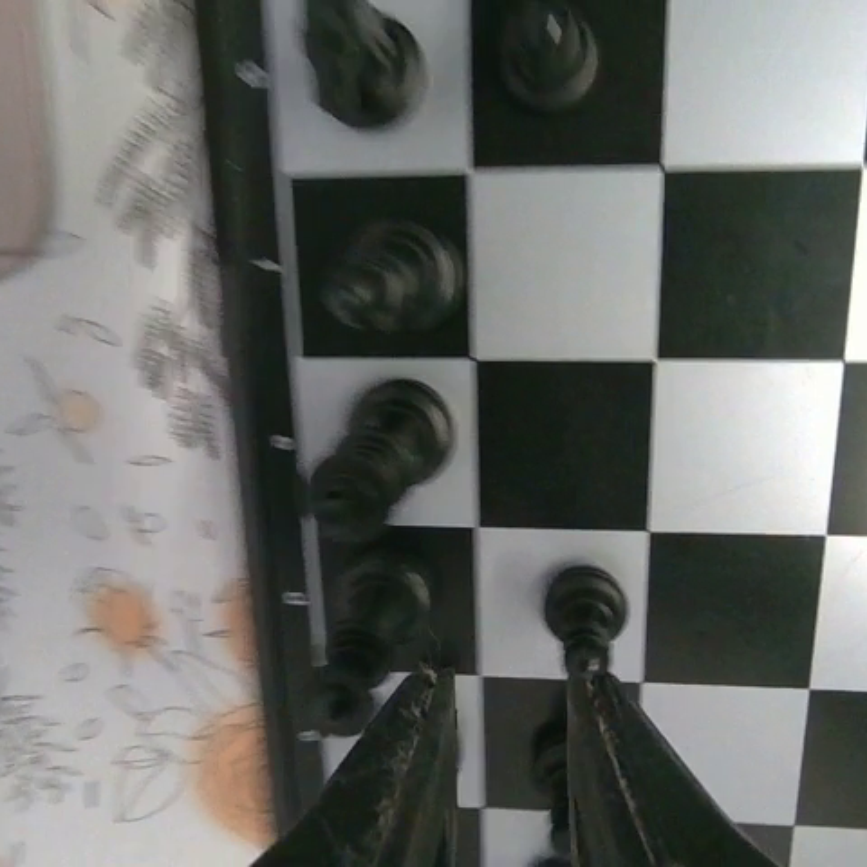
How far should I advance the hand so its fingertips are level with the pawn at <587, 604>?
45 millimetres
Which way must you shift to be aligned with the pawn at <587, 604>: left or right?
right
